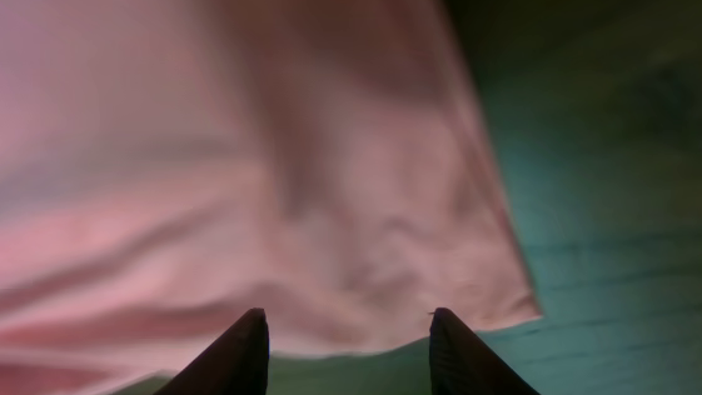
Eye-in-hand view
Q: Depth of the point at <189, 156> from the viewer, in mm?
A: 121 mm.
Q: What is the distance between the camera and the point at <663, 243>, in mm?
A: 114 mm.
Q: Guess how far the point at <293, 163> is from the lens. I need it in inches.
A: 4.7 in.
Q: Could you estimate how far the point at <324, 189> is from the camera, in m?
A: 0.122 m.
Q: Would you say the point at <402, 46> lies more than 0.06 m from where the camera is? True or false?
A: True.
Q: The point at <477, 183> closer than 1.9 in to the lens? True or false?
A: False.
